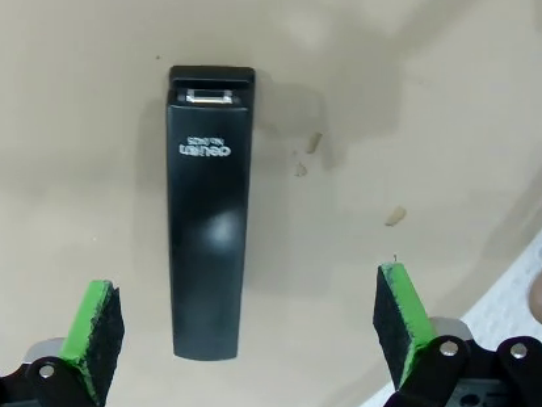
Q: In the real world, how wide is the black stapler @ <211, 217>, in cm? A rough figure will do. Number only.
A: 3
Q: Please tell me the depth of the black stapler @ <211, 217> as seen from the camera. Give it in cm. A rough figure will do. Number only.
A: 16
